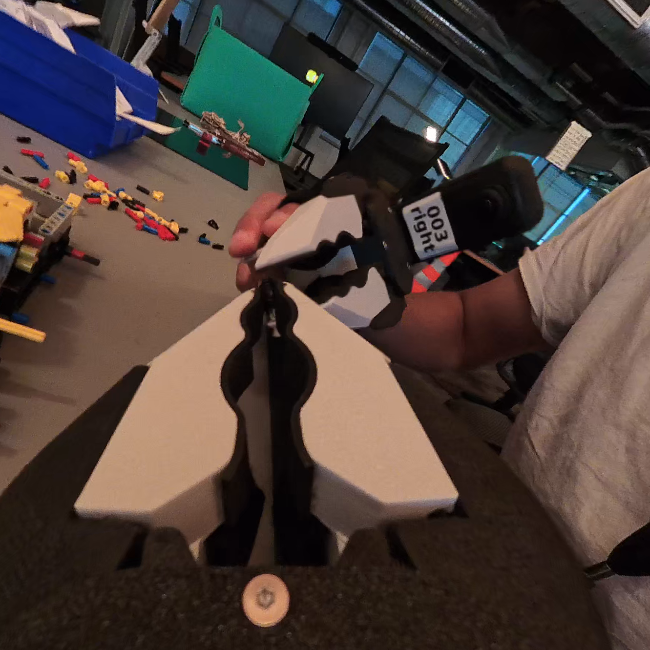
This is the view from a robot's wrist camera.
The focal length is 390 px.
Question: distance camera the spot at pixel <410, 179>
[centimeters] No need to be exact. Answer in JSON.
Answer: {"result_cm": 124}

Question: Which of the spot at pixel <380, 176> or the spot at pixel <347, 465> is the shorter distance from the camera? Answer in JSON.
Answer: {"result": "spot at pixel <347, 465>"}

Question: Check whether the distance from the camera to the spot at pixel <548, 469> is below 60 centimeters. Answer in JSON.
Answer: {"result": true}

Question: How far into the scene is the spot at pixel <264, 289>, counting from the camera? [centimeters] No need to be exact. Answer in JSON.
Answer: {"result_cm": 13}

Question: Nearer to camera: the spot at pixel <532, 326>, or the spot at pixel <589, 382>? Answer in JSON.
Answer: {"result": "spot at pixel <589, 382>"}

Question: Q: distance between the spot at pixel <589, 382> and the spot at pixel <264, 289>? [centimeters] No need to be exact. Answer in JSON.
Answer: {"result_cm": 32}

